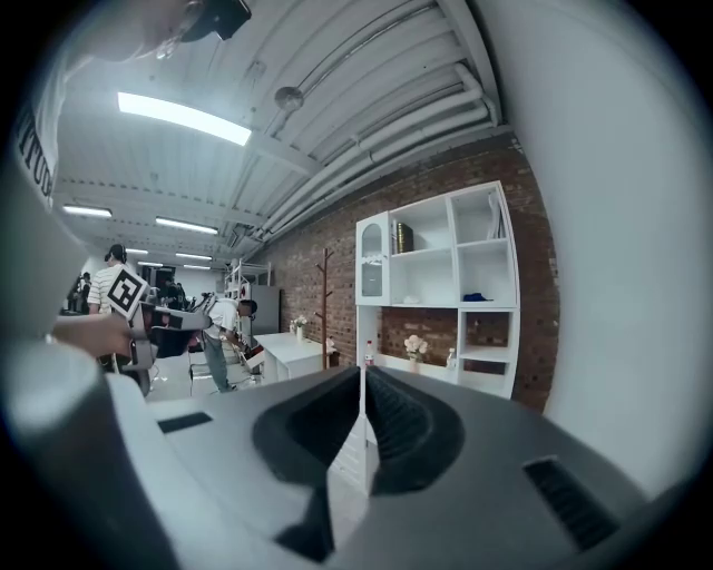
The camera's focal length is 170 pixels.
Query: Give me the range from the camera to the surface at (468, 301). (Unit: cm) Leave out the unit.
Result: 83.8
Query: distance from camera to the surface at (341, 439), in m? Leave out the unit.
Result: 0.082
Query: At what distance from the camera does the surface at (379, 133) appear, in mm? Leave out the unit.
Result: 1023
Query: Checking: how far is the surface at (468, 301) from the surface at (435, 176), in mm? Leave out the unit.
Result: 1063
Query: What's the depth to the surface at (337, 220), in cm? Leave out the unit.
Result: 199.8
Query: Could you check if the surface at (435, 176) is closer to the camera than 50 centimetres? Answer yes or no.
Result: No
